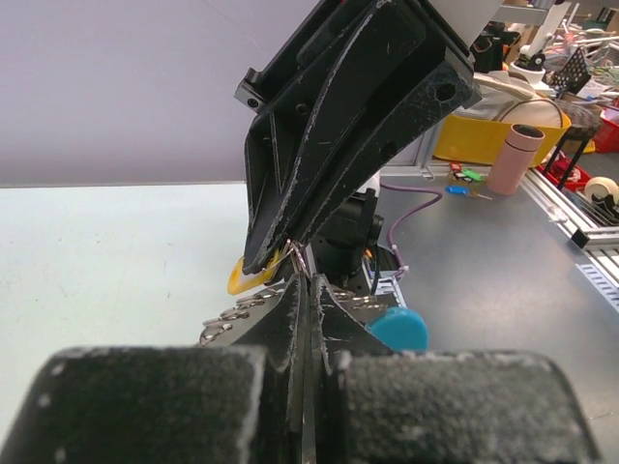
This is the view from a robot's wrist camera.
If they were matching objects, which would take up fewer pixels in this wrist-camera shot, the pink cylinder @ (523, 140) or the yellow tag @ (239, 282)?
the pink cylinder
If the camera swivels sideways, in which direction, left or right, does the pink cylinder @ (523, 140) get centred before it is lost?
right
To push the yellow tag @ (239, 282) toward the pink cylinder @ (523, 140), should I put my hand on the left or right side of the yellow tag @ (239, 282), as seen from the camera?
left
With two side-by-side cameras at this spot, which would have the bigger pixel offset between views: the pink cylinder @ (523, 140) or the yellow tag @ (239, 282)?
the yellow tag
